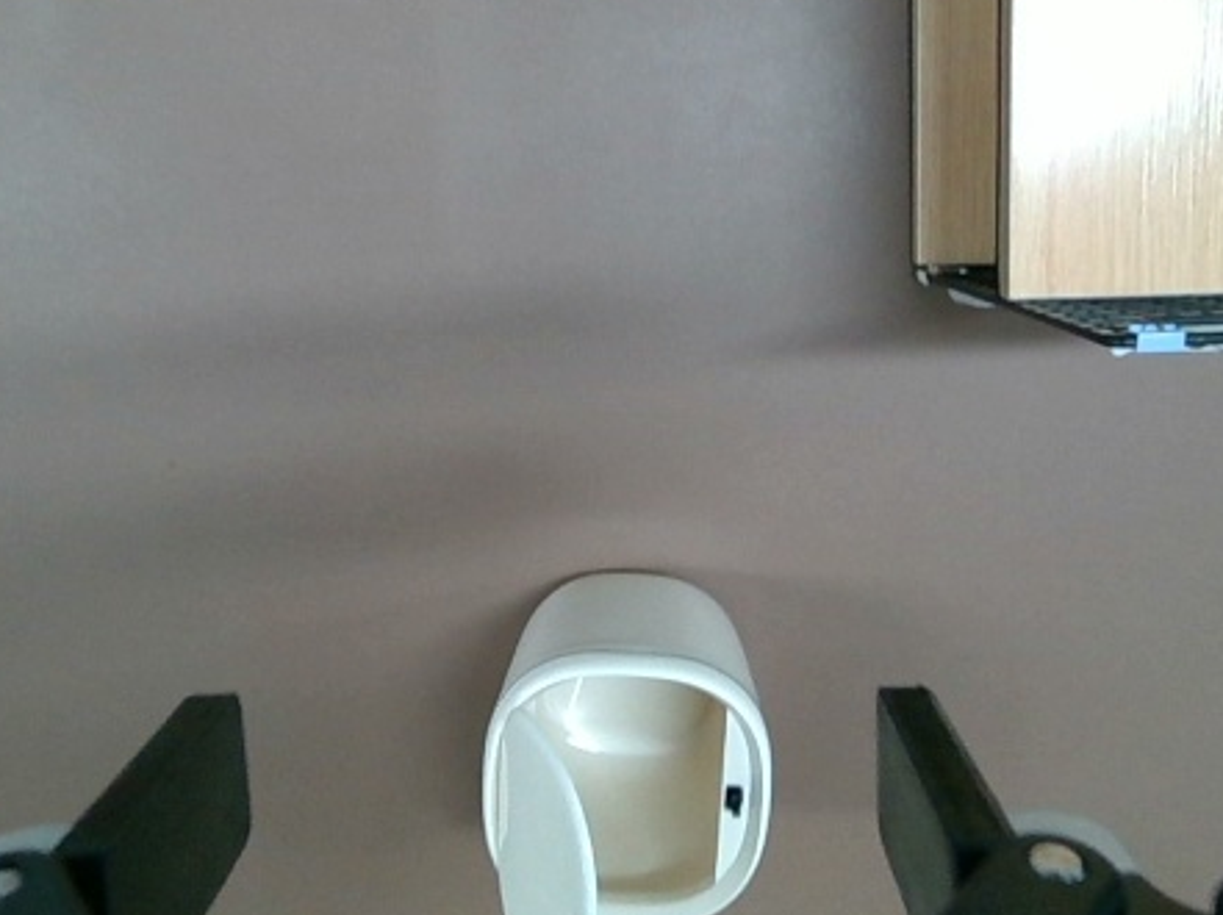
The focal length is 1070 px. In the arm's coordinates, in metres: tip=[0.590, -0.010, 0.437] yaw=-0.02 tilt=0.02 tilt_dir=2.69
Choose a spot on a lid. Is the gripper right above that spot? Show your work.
Lid: pixel (544, 833)
Where the gripper would land: (641, 315)
Error right in the image ≈ -0.045 m
Error up in the image ≈ -0.217 m
Image right, in the arm's axes = (cos(yaw), sin(yaw)) = (cos(-0.02), sin(-0.02)) = (1.000, -0.020)
Image up, in the arm's axes = (-sin(yaw), cos(yaw)) = (0.020, 1.000)
Move = error right · image right + error up · image up = -0.045 · (1.000, -0.020) + (-0.217) · (0.020, 1.000) = (-0.049, -0.216) m
Goal = tip + move = (0.590, -0.010) + (-0.049, -0.216) = (0.541, -0.226) m
Length of the move = √((-0.049)² + (-0.216)²) = 0.221 m
Lined up (within 0.02 m)? 0.221 ≥ 0.02, so no
